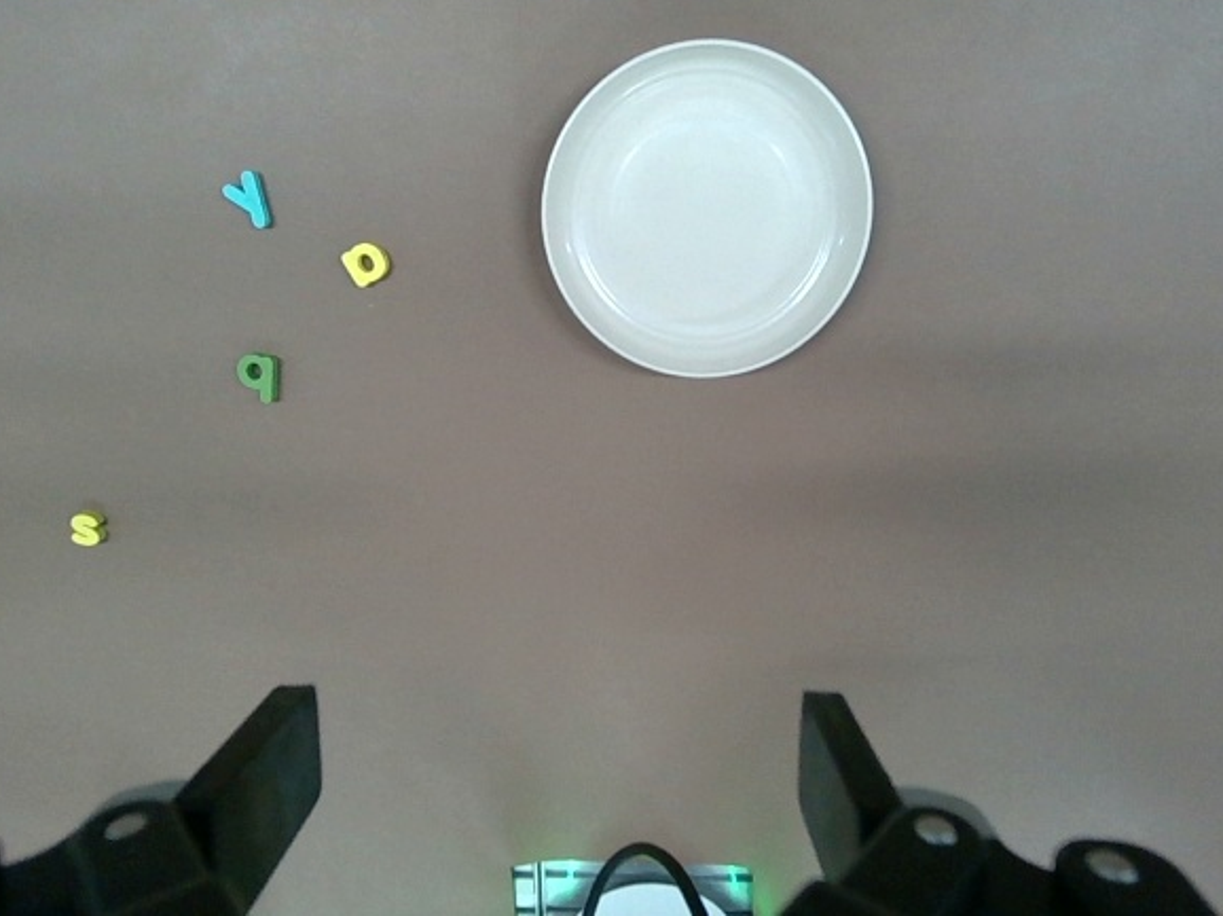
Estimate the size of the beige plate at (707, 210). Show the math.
Real size ≈ 20.0 cm
Opposite edges: (707, 39), (707, 377)
Size in the image = 377 - 39 = 338 px
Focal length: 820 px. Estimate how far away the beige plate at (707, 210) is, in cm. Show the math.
Distance from the camera = focal length · real size / size in the image = 820 · 20.0 / 338 = 48.5 cm
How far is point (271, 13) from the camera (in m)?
0.486
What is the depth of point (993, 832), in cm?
64.4
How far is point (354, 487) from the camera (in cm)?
57.5
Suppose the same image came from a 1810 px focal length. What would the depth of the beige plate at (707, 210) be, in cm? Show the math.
Distance from the camera = focal length · real size / size in the image = 1810 · 20.0 / 338 = 107.1 cm
